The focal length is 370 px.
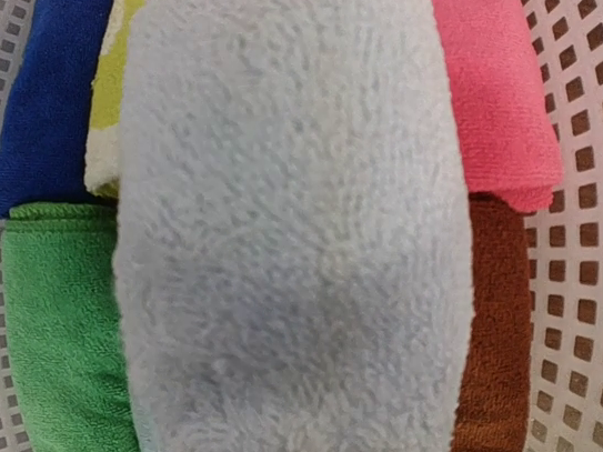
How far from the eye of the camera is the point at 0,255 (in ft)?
0.420

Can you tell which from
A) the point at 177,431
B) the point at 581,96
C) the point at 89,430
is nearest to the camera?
the point at 177,431

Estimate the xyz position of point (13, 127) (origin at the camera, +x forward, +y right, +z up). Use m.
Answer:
(0.117, -0.116, 0.041)

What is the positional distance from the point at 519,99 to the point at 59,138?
0.152 m

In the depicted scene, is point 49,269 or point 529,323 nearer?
point 529,323

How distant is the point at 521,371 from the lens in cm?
8.4

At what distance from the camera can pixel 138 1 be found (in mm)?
117

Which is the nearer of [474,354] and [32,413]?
[474,354]

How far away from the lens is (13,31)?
0.130m

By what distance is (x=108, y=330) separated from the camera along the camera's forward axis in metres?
0.126

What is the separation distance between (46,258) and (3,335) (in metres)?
0.055

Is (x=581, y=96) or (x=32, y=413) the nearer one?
(x=581, y=96)

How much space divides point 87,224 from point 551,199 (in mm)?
152

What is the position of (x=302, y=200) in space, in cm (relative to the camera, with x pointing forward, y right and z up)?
(5.3, 0.0, 0.4)

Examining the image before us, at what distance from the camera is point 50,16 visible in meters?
0.119

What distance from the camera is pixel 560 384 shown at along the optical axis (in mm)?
81

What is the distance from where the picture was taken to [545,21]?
0.280ft

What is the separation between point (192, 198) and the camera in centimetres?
5.3

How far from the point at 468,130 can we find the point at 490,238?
2.8 cm

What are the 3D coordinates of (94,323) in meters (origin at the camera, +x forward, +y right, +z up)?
(0.123, -0.078, -0.036)

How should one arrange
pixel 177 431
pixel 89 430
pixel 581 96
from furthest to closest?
pixel 89 430
pixel 581 96
pixel 177 431

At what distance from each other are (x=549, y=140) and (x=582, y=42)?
31 mm

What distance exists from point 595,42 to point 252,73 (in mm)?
88
